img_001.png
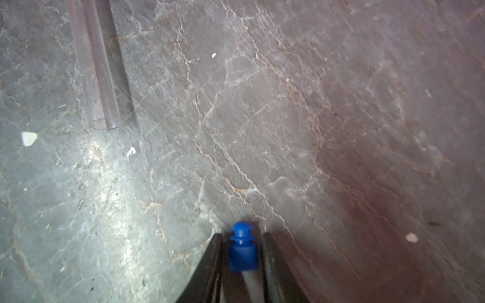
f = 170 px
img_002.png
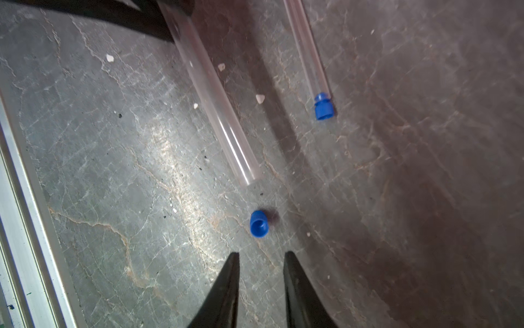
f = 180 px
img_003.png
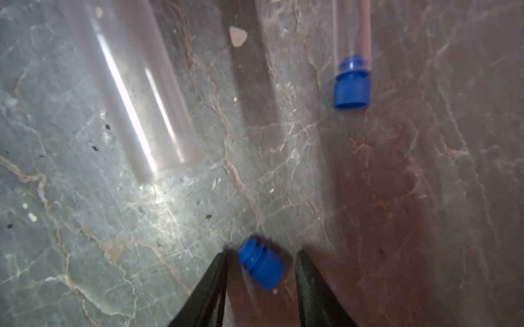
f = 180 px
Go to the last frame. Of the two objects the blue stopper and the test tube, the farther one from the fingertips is the test tube.
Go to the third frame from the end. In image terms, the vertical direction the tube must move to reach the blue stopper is down.
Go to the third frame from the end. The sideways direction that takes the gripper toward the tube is left.
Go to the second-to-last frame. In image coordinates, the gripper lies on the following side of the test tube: left.
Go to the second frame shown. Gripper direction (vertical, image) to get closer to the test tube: up.
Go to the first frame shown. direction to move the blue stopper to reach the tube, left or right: left
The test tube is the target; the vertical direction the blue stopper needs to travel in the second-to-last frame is up.
